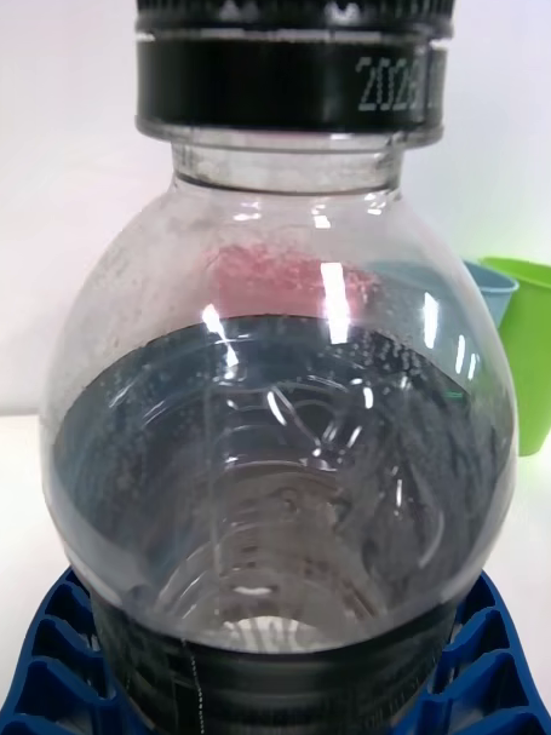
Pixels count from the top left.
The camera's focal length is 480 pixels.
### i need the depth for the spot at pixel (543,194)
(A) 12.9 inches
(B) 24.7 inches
B

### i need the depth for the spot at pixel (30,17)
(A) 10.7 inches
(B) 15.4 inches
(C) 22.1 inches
B

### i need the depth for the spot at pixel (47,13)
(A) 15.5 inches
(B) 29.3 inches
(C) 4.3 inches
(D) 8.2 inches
A

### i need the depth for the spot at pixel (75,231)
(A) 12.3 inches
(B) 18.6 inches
B

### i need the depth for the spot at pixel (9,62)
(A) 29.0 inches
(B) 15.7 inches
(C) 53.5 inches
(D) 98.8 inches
B

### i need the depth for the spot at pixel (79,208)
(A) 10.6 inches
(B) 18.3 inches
B

